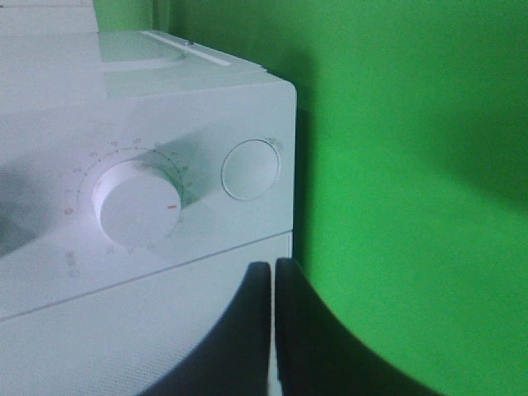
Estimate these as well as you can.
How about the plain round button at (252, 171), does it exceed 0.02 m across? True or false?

True

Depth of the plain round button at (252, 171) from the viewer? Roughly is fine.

0.22 m

